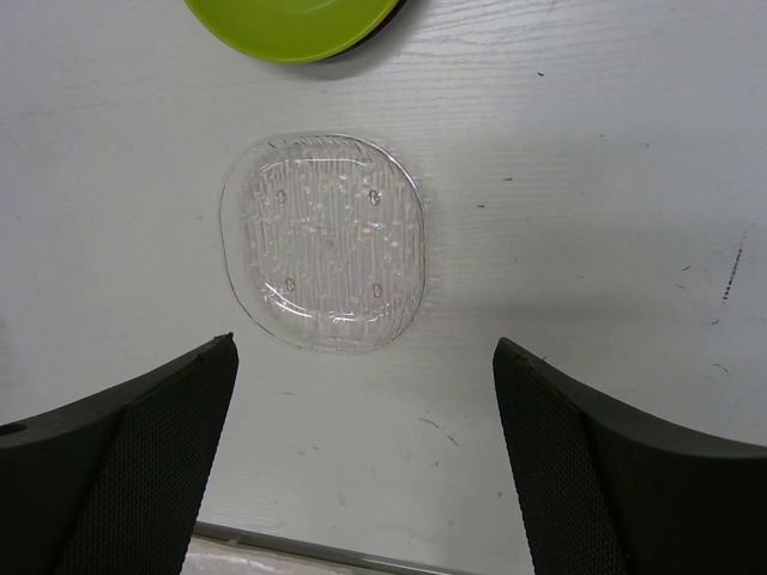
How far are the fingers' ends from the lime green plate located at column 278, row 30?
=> 210 mm
